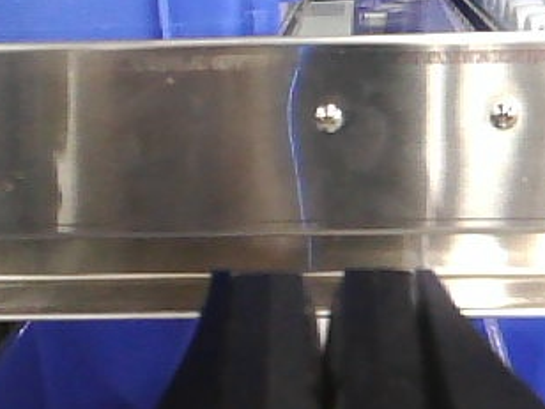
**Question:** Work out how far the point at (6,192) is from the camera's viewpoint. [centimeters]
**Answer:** 30.7cm

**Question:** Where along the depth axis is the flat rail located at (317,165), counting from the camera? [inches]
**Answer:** 11.5in

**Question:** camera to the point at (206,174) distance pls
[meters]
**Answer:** 0.297m

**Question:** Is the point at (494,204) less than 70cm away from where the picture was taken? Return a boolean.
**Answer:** true

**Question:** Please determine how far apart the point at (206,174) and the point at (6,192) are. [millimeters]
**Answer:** 69mm

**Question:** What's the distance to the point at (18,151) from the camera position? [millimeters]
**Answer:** 301mm

